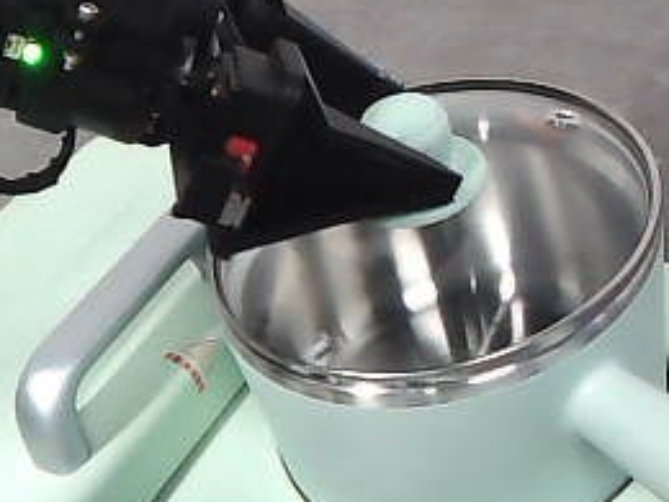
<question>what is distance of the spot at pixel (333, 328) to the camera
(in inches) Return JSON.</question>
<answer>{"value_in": 17.3}</answer>
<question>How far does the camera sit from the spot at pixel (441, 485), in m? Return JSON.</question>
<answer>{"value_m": 0.371}</answer>
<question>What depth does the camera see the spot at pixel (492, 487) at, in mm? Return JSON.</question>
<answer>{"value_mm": 372}</answer>
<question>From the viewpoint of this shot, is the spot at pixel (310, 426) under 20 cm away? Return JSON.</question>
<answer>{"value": false}</answer>
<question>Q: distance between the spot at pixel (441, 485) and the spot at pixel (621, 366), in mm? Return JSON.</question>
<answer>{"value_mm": 68}</answer>
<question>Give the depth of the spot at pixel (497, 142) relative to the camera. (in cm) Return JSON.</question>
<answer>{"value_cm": 43.1}</answer>
